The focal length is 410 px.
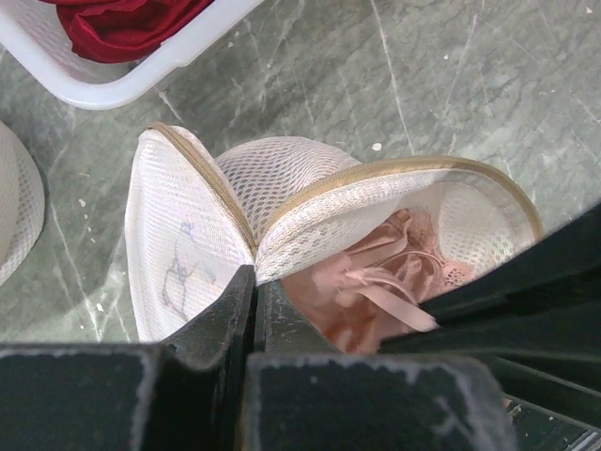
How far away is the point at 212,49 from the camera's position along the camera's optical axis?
32.5cm

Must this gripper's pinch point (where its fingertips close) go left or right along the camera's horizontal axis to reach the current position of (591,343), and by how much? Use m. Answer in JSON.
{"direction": "right", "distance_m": 0.082}

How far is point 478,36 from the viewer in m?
0.349

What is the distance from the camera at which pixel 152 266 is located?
19.7 centimetres

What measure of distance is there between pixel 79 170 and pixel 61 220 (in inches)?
1.63

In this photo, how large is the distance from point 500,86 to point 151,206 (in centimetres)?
30.6

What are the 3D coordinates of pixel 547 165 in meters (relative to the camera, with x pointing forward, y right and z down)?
(0.348, 0.206, -0.050)

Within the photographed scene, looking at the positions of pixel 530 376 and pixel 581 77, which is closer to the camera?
pixel 530 376

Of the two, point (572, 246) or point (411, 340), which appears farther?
point (411, 340)

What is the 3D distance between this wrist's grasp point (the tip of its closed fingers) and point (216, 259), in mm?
22

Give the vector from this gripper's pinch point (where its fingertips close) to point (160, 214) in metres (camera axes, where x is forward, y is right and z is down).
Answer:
(0.036, -0.050, -0.023)

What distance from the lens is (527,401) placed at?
0.132 metres

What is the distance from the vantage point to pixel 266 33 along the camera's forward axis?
330 mm

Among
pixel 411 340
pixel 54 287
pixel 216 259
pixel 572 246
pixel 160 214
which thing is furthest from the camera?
pixel 54 287

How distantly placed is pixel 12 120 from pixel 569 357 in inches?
14.75

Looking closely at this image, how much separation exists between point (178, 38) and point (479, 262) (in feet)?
0.657

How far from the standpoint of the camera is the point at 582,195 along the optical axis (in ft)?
1.146

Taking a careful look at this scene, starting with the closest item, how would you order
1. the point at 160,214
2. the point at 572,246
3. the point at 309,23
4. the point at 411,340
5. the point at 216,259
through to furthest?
the point at 572,246 → the point at 411,340 → the point at 216,259 → the point at 160,214 → the point at 309,23

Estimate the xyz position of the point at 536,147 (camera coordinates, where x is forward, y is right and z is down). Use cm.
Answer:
(34.8, 19.7, -6.5)

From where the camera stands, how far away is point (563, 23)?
358 millimetres

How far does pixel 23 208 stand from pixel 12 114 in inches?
3.43

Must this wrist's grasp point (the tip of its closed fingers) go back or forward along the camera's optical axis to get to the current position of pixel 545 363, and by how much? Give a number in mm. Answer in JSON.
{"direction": "back", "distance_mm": 32}

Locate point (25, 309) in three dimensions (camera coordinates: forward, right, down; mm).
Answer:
(297, -211, 65)

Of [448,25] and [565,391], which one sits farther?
[448,25]

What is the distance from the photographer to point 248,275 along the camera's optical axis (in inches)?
5.12

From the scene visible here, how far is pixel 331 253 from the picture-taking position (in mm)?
148

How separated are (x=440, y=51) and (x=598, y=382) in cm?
30.0
